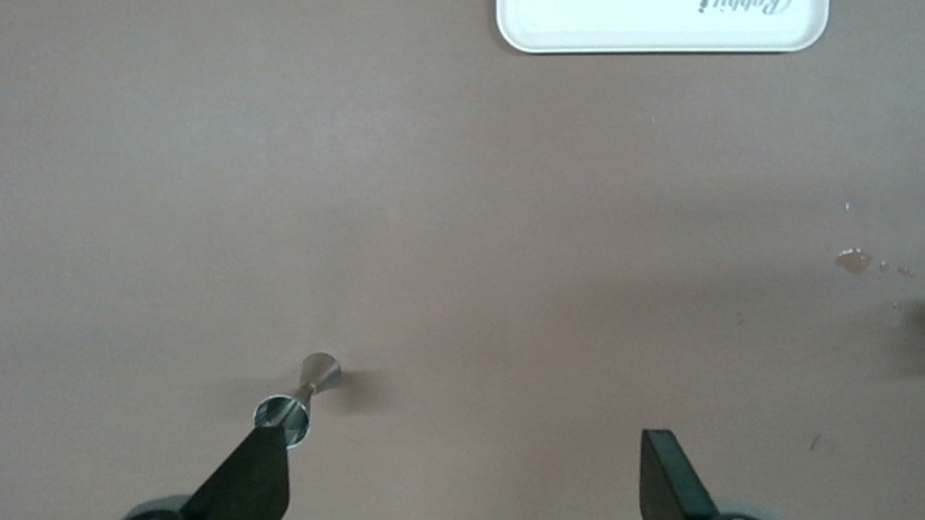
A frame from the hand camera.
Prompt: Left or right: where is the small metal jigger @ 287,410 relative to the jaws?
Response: Easy: left.

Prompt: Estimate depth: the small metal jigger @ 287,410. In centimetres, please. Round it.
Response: Depth: 50cm.

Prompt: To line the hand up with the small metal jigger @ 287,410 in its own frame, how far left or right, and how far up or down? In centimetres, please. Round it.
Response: It's 17cm left and 11cm down in the gripper's frame.

